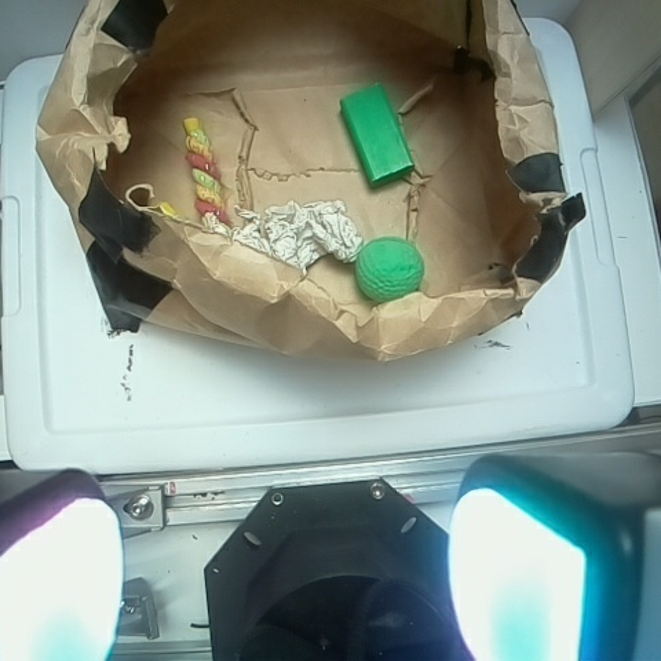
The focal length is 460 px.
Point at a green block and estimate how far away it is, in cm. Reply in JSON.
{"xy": [376, 134], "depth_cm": 29.3}
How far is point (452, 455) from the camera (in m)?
0.283
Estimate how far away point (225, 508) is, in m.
0.282
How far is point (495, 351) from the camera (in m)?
0.287
